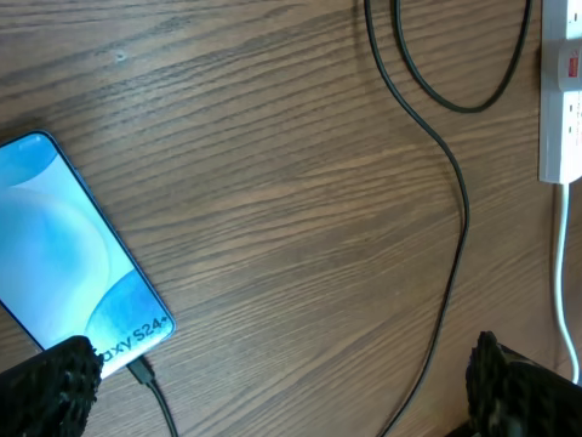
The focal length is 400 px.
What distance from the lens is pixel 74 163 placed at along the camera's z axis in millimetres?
236

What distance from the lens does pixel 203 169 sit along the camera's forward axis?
0.27 m

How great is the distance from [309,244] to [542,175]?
302 mm

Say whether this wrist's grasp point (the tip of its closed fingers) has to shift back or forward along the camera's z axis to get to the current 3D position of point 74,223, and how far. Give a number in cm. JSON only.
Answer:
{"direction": "forward", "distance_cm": 14.0}

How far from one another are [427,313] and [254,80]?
295mm

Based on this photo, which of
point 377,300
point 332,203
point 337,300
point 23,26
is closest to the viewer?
point 23,26

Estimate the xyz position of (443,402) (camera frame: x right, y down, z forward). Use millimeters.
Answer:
(181, 219, 467)

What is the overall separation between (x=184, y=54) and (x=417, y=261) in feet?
0.92

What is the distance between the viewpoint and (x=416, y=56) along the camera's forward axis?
0.33 meters

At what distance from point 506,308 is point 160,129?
1.469ft

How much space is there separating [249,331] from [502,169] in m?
0.31

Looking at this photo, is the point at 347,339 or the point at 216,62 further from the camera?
the point at 347,339

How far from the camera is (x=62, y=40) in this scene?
0.721ft

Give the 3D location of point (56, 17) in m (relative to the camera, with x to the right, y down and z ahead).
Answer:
(-0.130, -0.111, 0.216)

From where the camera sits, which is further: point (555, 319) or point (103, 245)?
point (555, 319)

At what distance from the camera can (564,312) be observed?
549mm

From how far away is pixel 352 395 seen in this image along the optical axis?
15.45 inches

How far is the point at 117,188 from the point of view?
0.25 metres

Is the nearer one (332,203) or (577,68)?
(332,203)

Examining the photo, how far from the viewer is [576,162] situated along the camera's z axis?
17.00 inches

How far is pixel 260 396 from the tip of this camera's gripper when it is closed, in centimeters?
27.4

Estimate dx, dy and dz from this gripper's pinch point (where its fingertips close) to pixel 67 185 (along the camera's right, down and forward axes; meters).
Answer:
(-0.129, -0.053, 0.133)

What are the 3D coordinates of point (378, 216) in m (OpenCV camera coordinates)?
(0.079, -0.002, 0.355)

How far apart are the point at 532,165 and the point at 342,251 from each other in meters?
0.26

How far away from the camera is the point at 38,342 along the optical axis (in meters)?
0.24

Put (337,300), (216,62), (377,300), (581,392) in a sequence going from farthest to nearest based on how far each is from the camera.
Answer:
(377,300)
(337,300)
(216,62)
(581,392)

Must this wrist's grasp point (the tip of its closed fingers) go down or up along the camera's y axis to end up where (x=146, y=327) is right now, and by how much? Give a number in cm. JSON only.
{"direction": "down", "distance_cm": 4.1}
